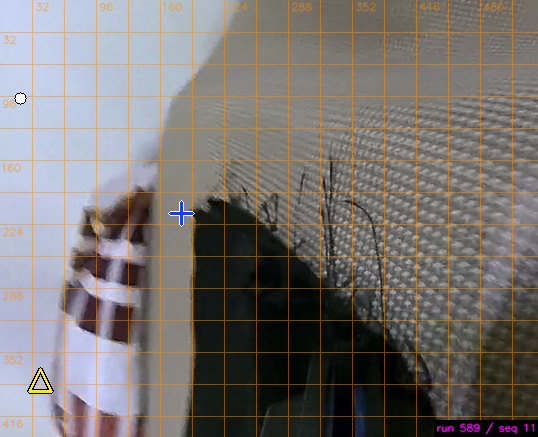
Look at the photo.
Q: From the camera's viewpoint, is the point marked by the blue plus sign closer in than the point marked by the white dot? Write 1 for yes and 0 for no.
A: 1
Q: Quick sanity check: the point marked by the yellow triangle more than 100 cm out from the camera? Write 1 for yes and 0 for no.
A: 0
